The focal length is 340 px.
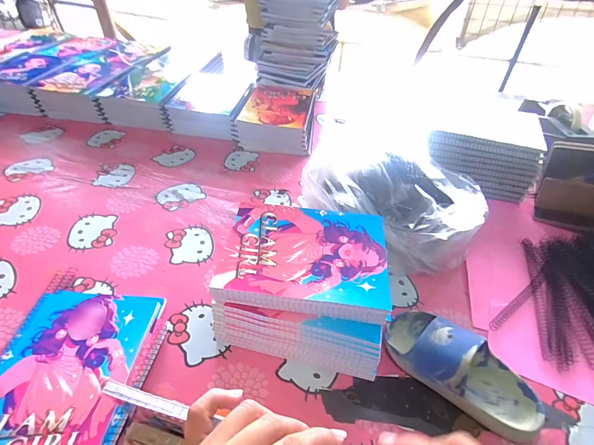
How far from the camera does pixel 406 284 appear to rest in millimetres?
506

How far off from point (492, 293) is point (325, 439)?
0.399 meters

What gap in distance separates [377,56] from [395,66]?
0.102 m

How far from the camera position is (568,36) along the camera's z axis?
4.819 ft

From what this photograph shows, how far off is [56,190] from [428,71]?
1.652 metres

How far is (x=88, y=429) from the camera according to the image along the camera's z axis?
13.00 inches

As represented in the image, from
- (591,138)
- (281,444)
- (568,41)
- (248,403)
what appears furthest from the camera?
(568,41)

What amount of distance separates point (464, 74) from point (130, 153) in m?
1.569

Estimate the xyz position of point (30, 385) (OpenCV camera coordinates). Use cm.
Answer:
(-28.5, 17.4, 35.8)

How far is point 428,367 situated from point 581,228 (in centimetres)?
40.6

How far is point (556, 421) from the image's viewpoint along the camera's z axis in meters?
0.375

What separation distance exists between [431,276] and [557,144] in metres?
0.364

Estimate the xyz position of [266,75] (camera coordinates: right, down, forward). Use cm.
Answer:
(-8.5, -41.2, 94.0)

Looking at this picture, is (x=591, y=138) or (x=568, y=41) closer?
(x=591, y=138)

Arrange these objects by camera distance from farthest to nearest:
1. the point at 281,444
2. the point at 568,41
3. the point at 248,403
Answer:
the point at 568,41, the point at 248,403, the point at 281,444

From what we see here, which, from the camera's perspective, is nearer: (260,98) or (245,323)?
(245,323)

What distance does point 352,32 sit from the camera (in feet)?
5.195

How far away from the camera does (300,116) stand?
0.743 meters

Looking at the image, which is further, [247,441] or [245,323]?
[245,323]

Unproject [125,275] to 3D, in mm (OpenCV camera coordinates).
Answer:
(-252, 78, 492)

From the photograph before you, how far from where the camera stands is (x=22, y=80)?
79.7cm

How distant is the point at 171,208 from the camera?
1.977 feet

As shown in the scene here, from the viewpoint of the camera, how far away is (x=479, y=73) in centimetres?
159.9
